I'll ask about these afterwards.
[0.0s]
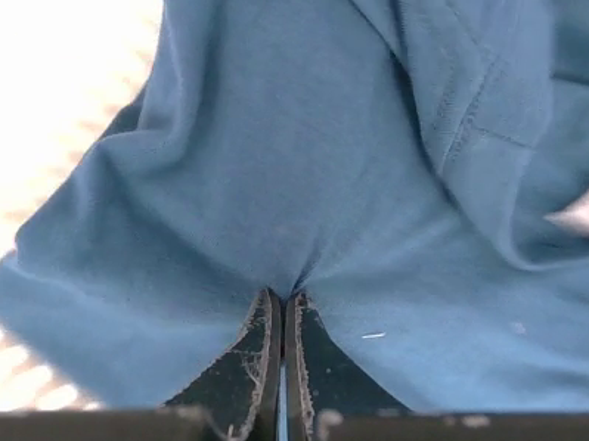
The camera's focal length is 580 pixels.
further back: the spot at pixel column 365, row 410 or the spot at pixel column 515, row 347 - The spot at pixel column 515, row 347
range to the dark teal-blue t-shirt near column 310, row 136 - 17 cm
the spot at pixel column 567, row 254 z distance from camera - 19 cm
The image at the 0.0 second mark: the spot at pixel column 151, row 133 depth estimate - 17 cm
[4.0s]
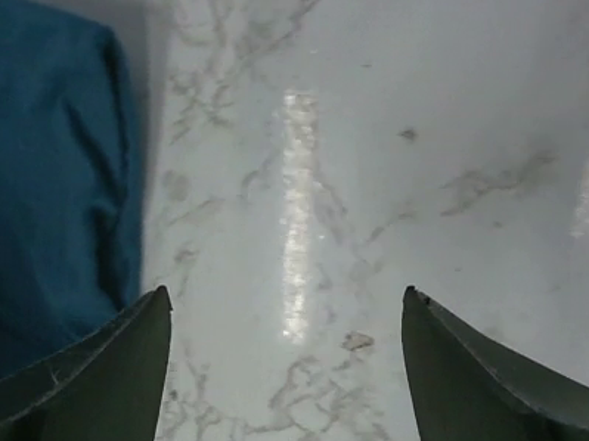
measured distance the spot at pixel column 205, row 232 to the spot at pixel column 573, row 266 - 14 cm
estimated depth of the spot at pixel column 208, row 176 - 23 cm
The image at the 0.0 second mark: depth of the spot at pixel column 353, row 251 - 18 cm
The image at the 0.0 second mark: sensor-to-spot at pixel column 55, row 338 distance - 19 cm
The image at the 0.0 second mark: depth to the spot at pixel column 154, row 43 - 20 cm
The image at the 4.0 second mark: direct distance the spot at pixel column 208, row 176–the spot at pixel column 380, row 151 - 7 cm
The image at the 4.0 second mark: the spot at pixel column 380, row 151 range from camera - 20 cm
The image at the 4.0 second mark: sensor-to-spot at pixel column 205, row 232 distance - 24 cm
